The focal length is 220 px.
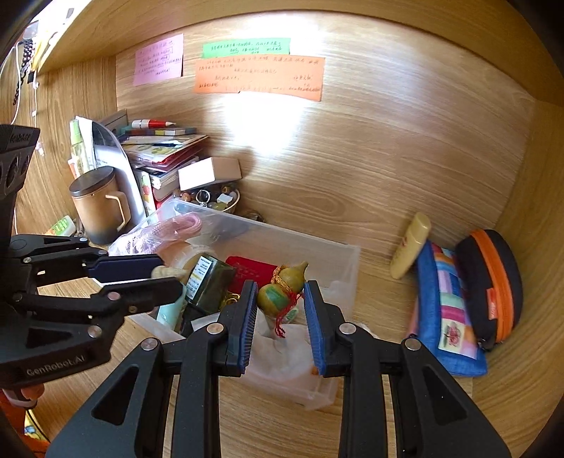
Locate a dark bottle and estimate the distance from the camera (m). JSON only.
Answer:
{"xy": [208, 278], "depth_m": 0.197}

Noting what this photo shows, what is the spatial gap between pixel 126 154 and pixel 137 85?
19.8 centimetres

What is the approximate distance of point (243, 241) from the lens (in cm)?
27.5

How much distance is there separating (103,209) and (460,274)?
0.531 metres

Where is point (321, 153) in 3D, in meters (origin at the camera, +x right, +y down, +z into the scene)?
(0.060, -0.114, 0.285)

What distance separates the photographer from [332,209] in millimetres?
325

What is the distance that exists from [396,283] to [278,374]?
25.2 cm

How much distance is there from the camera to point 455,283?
0.655 ft

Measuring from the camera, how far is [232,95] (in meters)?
0.276

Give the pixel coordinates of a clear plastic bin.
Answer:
(317, 247)

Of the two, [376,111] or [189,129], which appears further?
[189,129]

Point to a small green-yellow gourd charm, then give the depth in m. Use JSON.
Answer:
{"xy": [282, 289], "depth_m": 0.119}

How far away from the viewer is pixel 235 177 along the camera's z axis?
33.1 centimetres

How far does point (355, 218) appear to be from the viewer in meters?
0.319

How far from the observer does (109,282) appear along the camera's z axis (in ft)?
0.377

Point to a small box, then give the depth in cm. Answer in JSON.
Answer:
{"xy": [208, 173], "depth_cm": 28.2}

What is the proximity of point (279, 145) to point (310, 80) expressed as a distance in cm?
10.8

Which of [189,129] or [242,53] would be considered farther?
[189,129]

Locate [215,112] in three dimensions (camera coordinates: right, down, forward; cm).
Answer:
(-10.1, -19.7, 30.1)

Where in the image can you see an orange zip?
(497, 284)

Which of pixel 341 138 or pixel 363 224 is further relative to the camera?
pixel 363 224

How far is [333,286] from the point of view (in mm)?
255

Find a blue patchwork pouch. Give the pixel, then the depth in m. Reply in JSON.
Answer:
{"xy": [448, 310], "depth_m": 0.174}
